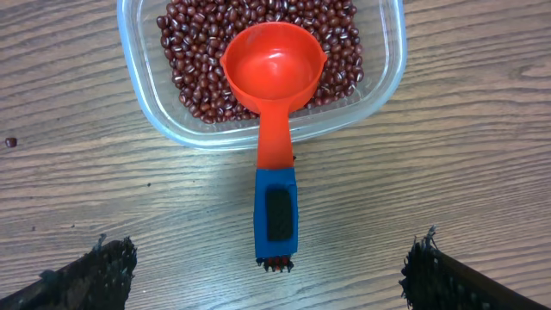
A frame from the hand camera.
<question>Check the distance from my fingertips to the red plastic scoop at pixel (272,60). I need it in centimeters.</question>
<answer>14.9cm.</answer>
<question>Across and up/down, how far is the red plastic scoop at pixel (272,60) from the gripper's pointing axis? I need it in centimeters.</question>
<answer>Left: 0.1cm, then up: 4.8cm.</answer>
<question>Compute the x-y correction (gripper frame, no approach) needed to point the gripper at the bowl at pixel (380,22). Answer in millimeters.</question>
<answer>Right: 65mm, then up: 73mm.</answer>
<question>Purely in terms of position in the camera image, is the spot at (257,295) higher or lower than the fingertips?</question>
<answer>Lower.</answer>
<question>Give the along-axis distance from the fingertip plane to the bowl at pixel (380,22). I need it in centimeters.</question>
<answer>11.7cm.</answer>
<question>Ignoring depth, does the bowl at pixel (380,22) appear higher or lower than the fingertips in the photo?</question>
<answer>Higher.</answer>
